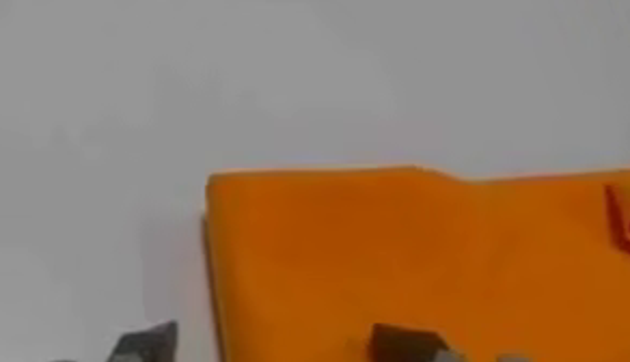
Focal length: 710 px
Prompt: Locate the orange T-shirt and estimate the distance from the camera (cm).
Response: column 521, row 311, 29.1 centimeters

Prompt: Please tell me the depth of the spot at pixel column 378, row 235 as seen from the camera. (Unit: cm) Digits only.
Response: 27.7

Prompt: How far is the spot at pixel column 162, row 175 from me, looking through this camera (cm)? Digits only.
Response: 28.8

